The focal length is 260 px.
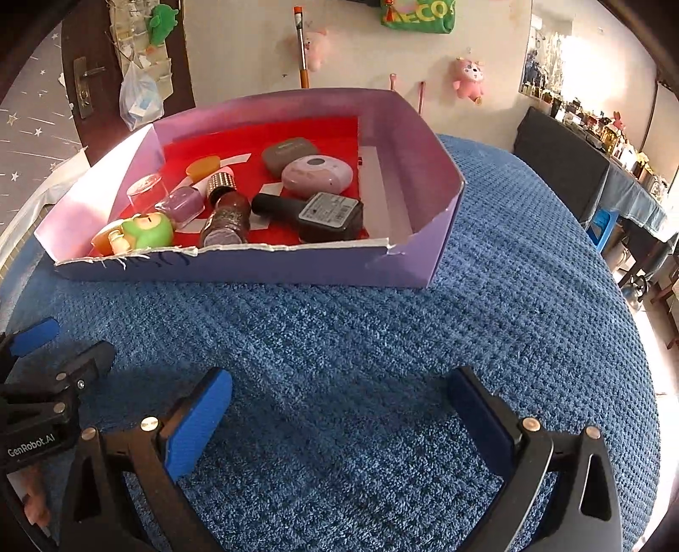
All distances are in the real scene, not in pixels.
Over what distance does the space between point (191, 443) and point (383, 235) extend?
0.513ft

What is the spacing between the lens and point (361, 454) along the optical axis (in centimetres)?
9.1

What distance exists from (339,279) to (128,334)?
13.6cm

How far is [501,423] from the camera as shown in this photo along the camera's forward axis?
0.063m

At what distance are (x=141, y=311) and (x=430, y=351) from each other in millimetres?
171

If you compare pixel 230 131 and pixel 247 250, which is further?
pixel 230 131

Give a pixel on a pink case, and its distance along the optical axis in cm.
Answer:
[317, 173], 16.8 cm

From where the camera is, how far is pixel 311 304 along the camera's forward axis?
134 millimetres

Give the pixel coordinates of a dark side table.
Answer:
(564, 161)

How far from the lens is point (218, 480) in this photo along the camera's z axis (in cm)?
8.1

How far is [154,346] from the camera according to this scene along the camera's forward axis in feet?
0.385

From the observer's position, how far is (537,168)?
0.920 m

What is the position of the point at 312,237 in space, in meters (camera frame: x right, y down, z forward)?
(-0.016, -0.034, 0.151)

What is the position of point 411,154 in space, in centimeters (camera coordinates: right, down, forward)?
(5.3, -10.4, 16.9)

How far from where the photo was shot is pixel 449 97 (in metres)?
0.933

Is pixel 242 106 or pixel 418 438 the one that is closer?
pixel 418 438

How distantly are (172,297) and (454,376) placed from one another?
6.31 inches

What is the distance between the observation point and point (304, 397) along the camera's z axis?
0.106m

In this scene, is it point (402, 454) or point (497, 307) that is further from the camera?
point (497, 307)
